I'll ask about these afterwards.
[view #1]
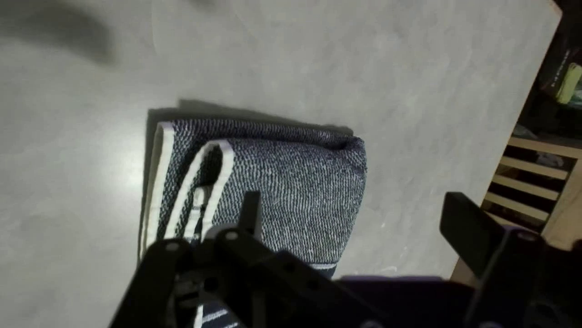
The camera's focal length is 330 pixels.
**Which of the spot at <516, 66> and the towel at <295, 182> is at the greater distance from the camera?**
spot at <516, 66>

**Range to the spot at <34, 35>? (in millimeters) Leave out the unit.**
188

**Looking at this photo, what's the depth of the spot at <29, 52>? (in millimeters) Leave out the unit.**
189

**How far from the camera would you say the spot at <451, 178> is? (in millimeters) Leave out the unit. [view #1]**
588

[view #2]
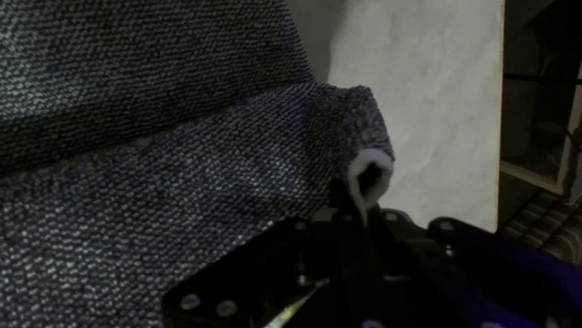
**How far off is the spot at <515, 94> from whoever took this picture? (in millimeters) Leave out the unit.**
2155

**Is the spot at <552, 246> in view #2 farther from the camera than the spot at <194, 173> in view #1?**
yes

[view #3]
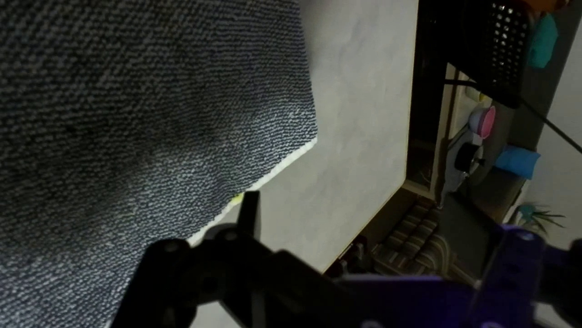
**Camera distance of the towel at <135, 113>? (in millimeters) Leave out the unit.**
165

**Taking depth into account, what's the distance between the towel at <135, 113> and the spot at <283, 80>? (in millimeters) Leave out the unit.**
111

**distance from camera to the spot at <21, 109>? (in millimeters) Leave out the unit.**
131

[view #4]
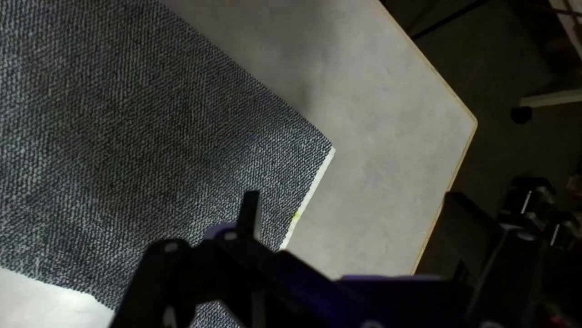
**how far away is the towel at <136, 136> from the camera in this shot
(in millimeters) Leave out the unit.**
304

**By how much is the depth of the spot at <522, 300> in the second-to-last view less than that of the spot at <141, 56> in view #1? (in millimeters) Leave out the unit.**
145

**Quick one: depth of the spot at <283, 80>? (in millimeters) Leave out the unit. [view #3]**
243

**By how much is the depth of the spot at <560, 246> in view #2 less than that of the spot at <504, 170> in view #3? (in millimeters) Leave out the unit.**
538

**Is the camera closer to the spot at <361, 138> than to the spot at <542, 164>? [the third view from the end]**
yes

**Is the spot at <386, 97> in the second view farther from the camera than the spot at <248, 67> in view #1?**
yes

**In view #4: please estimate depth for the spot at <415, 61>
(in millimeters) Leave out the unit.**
480

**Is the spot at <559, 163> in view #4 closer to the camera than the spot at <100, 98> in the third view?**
no

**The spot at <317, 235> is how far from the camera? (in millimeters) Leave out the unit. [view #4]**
407

